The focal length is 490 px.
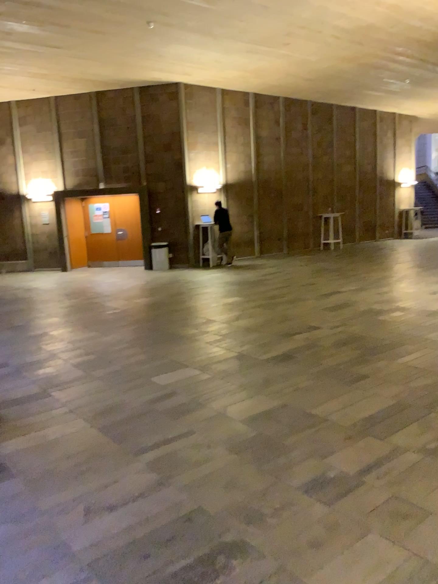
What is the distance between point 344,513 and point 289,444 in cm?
70

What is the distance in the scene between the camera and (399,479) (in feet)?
8.23

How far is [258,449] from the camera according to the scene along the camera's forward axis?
2906 mm

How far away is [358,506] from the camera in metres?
2.31

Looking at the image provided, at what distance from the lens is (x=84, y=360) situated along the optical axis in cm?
488

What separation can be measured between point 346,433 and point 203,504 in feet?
3.64

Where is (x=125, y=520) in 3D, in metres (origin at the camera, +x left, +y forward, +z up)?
(0.44, 2.29, -1.10)

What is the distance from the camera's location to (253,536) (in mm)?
2135

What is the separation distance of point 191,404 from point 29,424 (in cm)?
116

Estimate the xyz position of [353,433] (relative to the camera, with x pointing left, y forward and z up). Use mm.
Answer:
(-848, 3039, -925)

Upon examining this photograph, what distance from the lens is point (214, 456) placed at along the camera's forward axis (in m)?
2.85

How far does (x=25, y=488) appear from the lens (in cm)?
260

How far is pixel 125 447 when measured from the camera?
3018 mm

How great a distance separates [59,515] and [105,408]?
1.32m

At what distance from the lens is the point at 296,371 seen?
424cm

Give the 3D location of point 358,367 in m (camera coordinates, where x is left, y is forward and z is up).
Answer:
(-1.23, 4.27, -0.72)
